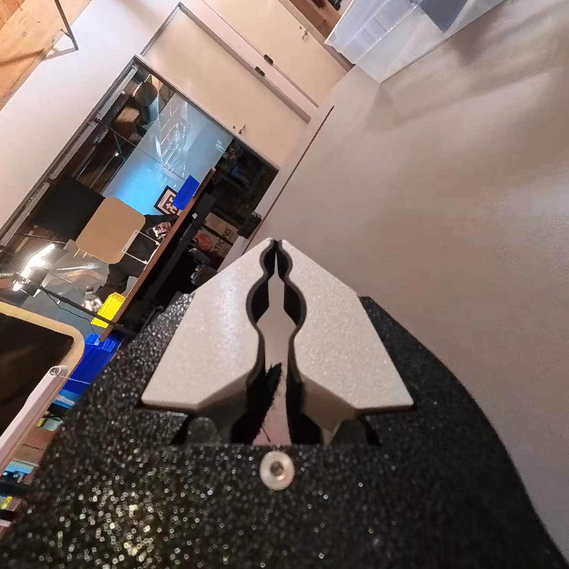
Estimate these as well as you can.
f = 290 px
The distance from the camera to the point at (554, 462) is 92 mm.
The estimated distance from the point at (554, 462) to the point at (513, 457) is 10 mm.
The point at (388, 222) and the point at (141, 315) are 1755 mm apart.
